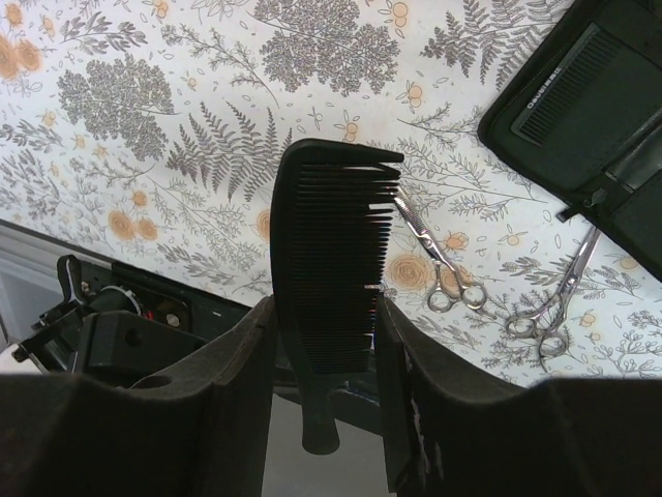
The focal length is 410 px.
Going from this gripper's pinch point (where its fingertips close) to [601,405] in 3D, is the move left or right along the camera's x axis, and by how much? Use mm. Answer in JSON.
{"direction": "right", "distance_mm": 23}

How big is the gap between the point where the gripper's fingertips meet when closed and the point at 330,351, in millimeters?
26

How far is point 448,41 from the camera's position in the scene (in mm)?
301

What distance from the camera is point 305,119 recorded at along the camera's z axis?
364 millimetres

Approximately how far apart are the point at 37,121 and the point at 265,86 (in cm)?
30.9

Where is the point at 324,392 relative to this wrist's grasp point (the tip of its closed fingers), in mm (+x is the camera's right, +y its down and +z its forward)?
(-2, 44, 35)

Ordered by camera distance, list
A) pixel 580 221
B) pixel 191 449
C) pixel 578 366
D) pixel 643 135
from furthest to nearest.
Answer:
1. pixel 578 366
2. pixel 580 221
3. pixel 643 135
4. pixel 191 449

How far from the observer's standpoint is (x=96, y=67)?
0.415 metres

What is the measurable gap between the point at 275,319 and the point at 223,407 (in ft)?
0.200

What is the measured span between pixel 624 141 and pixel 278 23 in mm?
280

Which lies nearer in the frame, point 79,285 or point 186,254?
point 186,254

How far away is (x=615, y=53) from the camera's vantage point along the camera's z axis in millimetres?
263

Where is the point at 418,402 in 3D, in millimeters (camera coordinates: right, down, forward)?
(16, 27, 73)

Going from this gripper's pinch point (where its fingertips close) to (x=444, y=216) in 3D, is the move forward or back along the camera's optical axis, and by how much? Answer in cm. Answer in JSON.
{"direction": "forward", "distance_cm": 21.1}

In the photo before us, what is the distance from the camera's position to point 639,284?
32.9cm

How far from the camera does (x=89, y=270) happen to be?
22.09 inches

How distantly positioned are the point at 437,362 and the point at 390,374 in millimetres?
22

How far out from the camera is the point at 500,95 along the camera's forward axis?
296 mm

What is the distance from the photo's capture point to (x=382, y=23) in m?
0.310

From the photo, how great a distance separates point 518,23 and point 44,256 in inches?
25.51

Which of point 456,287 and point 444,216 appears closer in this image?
point 444,216

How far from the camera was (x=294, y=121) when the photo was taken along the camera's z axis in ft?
1.210

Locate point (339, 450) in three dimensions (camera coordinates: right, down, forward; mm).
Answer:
(11, 270, 553)

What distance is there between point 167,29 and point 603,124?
373 mm

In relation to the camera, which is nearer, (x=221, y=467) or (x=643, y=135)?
(x=221, y=467)

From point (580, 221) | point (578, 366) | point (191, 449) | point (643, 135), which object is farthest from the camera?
point (578, 366)

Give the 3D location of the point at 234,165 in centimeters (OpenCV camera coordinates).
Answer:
(-9.8, -8.9, 41.0)
